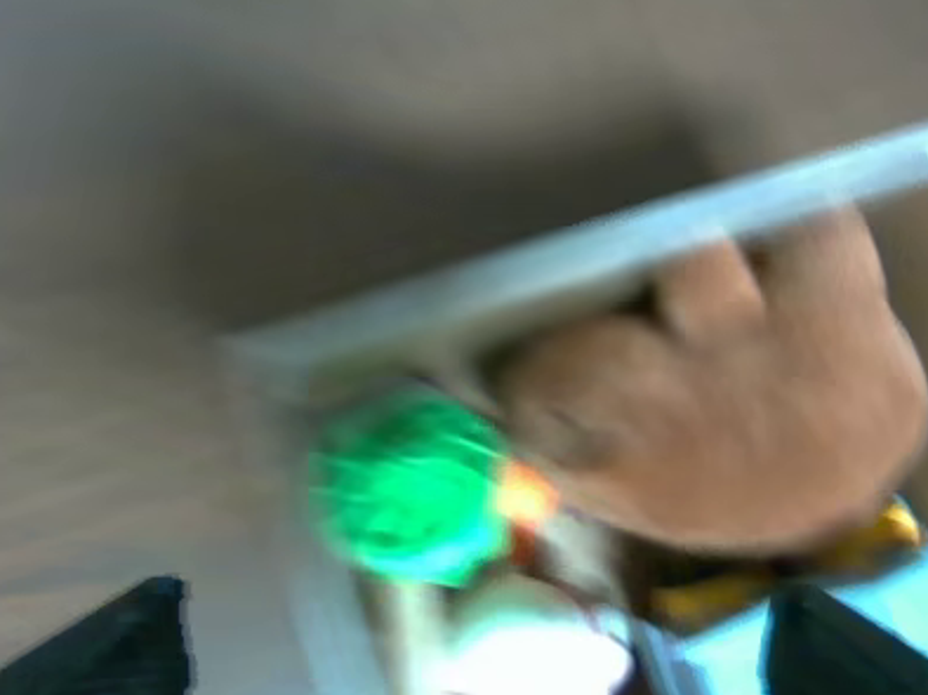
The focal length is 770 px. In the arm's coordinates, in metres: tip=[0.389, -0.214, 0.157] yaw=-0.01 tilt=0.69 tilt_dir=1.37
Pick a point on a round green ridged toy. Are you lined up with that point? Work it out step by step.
Round green ridged toy: pixel (408, 458)
Spot straight below the gripper: (398, 572)
Gap right in the picture ≈ 0.003 m
Gap up in the picture ≈ 0.029 m
Picture right, in the arm's axes = (cos(yaw), sin(yaw)) = (cos(-0.01), sin(-0.01)) = (1.000, -0.010)
Picture up, in the arm's axes = (-sin(yaw), cos(yaw)) = (0.010, 1.000)
Move = gap right × picture right + gap up × picture up = 0.003 × (1.000, -0.010) + 0.029 × (0.010, 1.000) = (0.003, 0.029) m
Goal = tip + move = (0.389, -0.214) + (0.003, 0.029) = (0.392, -0.185) m
Length of the move = √(0.003² + 0.029²) = 0.029 m
Lined up (within 0.02 m)? 0.029 ≥ 0.02, so no
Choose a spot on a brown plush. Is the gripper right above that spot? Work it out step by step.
Brown plush: pixel (719, 418)
Spot straight below the gripper: (398, 572)
Gap right in the picture ≈ 0.083 m
Gap up in the picture ≈ 0.040 m
Picture right, in the arm's axes = (cos(yaw), sin(yaw)) = (cos(-0.01), sin(-0.01)) = (1.000, -0.010)
Picture up, in the arm's axes = (-sin(yaw), cos(yaw)) = (0.010, 1.000)
Move = gap right × picture right + gap up × picture up = 0.083 × (1.000, -0.010) + 0.040 × (0.010, 1.000) = (0.083, 0.039) m
Goal = tip + move = (0.389, -0.214) + (0.083, 0.039) = (0.472, -0.175) m
Length of the move = √(0.083² + 0.039²) = 0.092 m
Lined up (within 0.02 m)? 0.092 ≥ 0.02, so no
